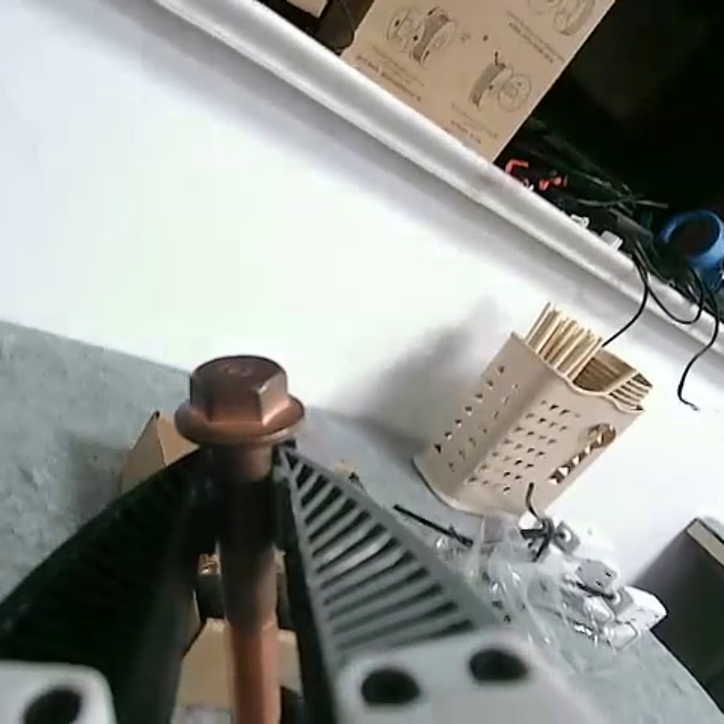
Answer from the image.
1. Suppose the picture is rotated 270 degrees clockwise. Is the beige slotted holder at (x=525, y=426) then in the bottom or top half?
top
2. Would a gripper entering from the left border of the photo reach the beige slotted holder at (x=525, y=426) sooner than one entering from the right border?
no
